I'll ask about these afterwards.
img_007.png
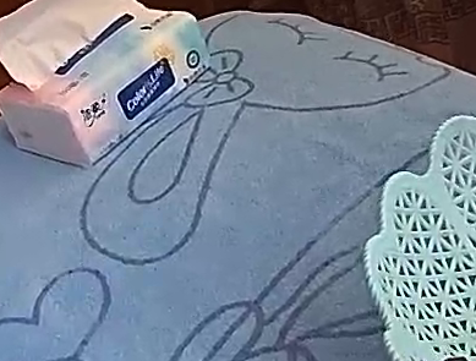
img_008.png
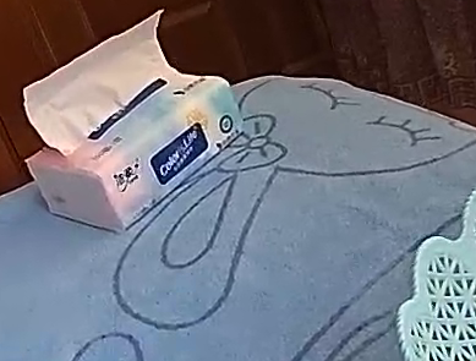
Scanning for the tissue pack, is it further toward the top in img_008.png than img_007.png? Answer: No.
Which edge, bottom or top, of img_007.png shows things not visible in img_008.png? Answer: Bottom.
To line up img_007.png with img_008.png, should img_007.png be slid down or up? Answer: Down.
